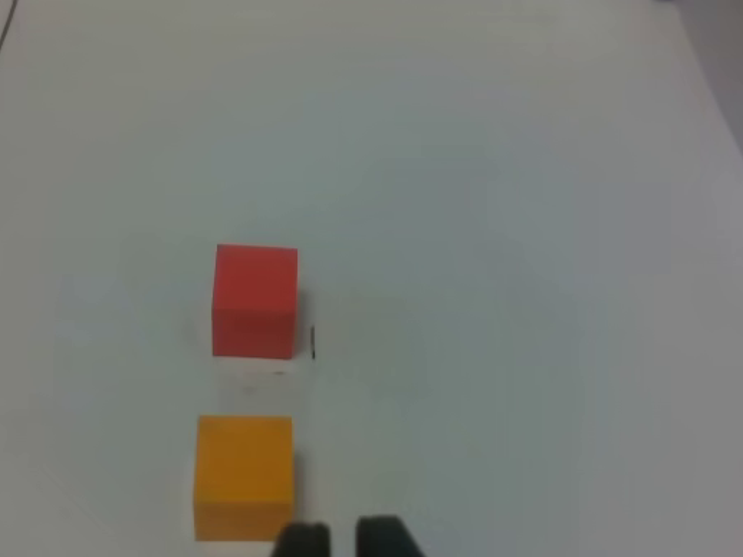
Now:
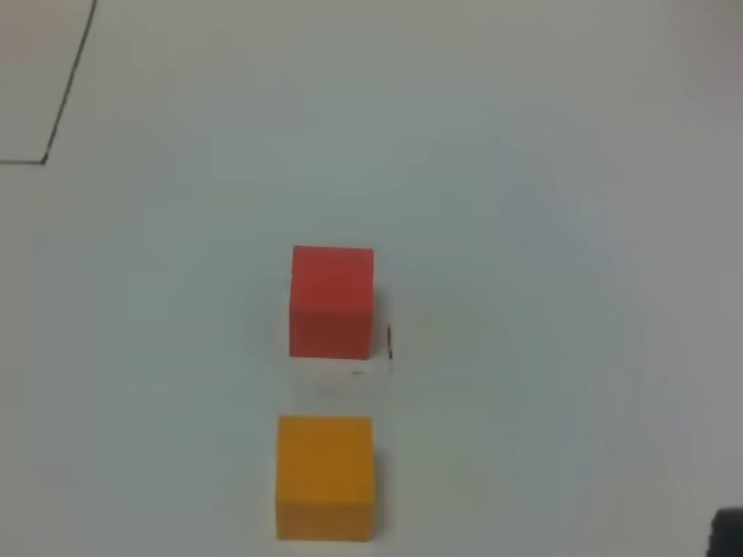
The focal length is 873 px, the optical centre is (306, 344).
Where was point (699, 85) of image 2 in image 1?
[616, 95]
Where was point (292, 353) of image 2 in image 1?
[215, 353]
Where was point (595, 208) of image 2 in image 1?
[515, 213]
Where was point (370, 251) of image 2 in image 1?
[294, 251]
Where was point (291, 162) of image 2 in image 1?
[217, 161]
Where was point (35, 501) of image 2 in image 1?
out of view
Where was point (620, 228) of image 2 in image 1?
[538, 233]
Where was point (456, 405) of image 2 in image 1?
[377, 405]
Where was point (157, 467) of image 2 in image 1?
[73, 468]
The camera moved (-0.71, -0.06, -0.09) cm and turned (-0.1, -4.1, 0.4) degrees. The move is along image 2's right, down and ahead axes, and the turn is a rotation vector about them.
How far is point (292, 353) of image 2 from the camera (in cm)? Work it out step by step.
Same point in image 1: (215, 353)
Lens distortion: small
Corrected for the turn = (215, 353) rotated by (0.1, 4.1, -0.4) degrees = (278, 352)
Shift in x = 278 - 292 = -14 px
Pixels from centre = 278 - 306 = -28 px
Depth = (focal length × move right - pixels from centre × move ahead) / shift = (873 × (-0.71) - (-28) × (-0.09)) / (-14) = (-619.83 - 2.52) / (-14) = -622.35 / (-14) = 44.5 cm
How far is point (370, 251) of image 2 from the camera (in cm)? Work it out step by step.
Same point in image 1: (294, 251)
Lens distortion: small
Corrected for the turn = (294, 251) rotated by (0.1, 4.1, -0.4) degrees = (356, 249)
Shift in x = 356 - 370 = -14 px
Pixels from centre = 356 - 306 = 50 px
Depth = (focal length × move right - pixels from centre × move ahead) / shift = (873 × (-0.71) - 50 × (-0.09)) / (-14) = (-619.83 - (-4.5)) / (-14) = -615.33 / (-14) = 44.0 cm
